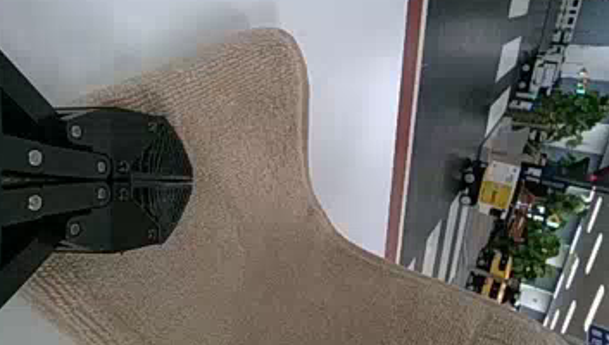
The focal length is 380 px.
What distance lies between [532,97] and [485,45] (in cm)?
424.3

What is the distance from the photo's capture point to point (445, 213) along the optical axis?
16.403ft

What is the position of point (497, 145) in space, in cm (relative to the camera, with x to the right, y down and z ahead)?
(361.2, -50.0, 687.4)

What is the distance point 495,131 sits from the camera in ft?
22.493

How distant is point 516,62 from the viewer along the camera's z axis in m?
7.128

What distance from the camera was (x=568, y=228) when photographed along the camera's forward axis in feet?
36.418

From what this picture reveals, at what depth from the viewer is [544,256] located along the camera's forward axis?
9185 millimetres

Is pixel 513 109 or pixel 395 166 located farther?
pixel 513 109

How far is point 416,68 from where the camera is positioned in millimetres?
2867

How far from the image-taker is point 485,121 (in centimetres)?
583.4

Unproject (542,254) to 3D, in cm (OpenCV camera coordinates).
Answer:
(603.5, 207.9, 920.7)

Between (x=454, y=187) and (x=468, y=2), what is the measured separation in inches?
93.91

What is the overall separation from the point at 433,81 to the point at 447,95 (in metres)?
0.544

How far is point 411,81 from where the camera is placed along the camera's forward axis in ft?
9.337

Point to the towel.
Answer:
(251, 233)

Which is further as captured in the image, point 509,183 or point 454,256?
point 454,256

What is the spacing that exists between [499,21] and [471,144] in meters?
1.680
